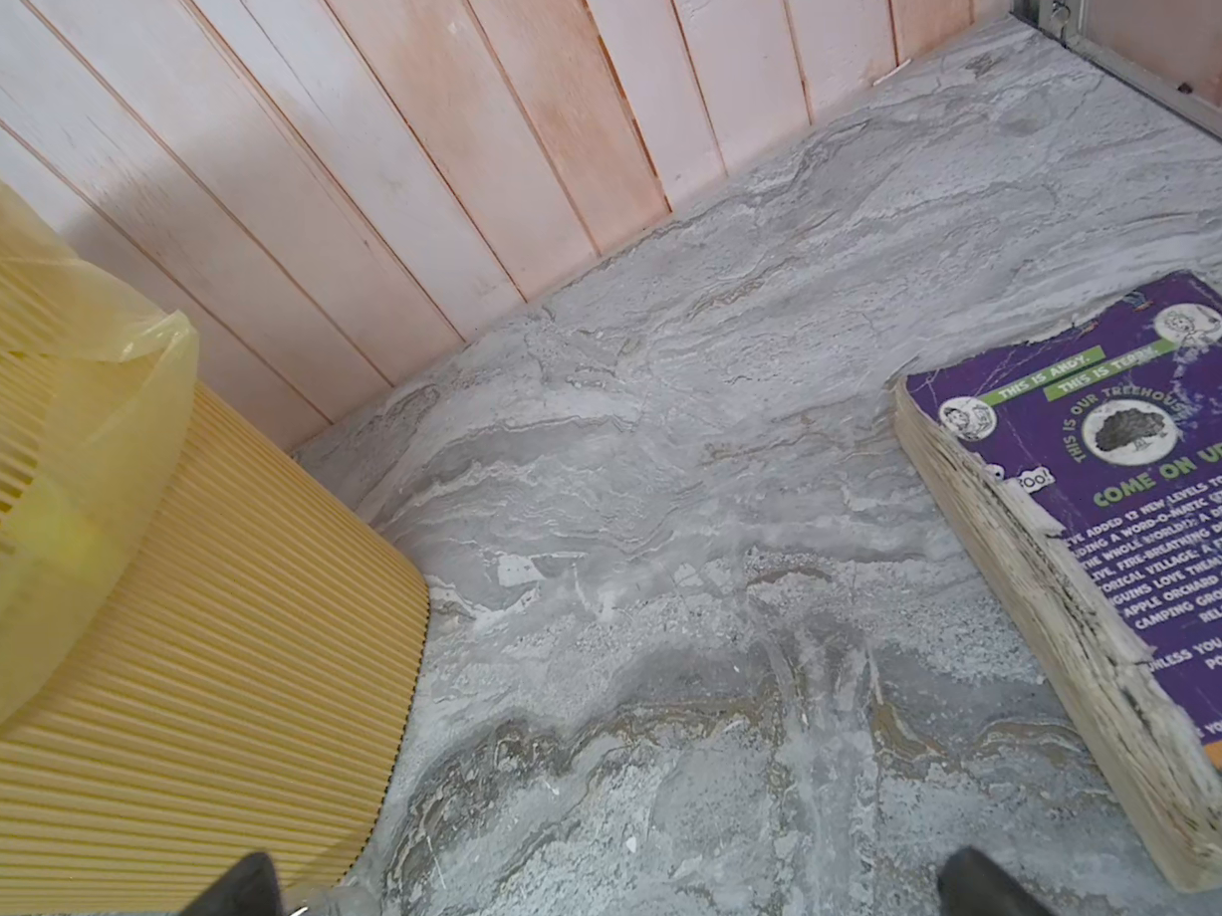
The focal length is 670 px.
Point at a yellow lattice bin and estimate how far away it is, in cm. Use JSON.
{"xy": [126, 695], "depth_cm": 24.5}
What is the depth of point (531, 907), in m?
0.302
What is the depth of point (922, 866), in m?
0.244
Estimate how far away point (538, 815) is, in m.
0.321
